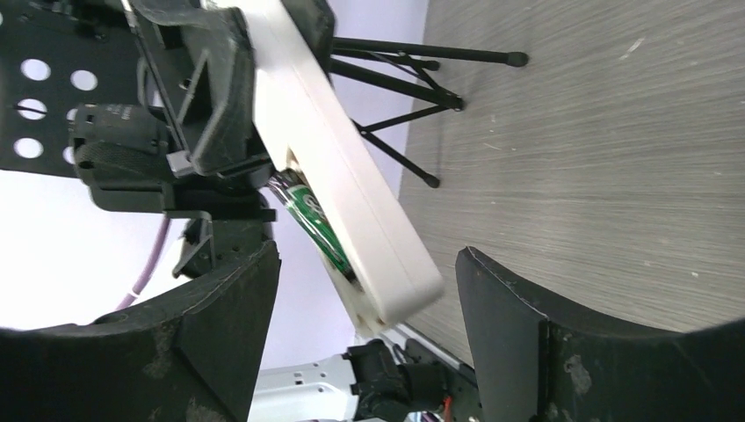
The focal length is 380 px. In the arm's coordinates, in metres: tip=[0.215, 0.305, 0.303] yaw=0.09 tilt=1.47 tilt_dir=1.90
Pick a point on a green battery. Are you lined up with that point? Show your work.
Green battery: pixel (288, 186)
Going straight down, the gripper lands: right of the image
Error right in the image ≈ 0.022 m (measured parallel to the ground, though from here the point appears left of the landing spot)
Error up in the image ≈ 0.011 m
Image right, in the arm's axes = (cos(yaw), sin(yaw)) = (cos(0.09), sin(0.09)) = (0.996, 0.090)
Image up, in the arm's axes = (-sin(yaw), cos(yaw)) = (-0.090, 0.996)
Move = error right · image right + error up · image up = 0.022 · (0.996, 0.090) + 0.011 · (-0.090, 0.996) = (0.021, 0.013) m
Target = tip + move = (0.215, 0.305) + (0.021, 0.013) = (0.236, 0.318) m
Distance to move = √(0.021² + 0.013²) = 0.025 m
Lined up (within 0.02 m)? 0.025 ≥ 0.02, so no
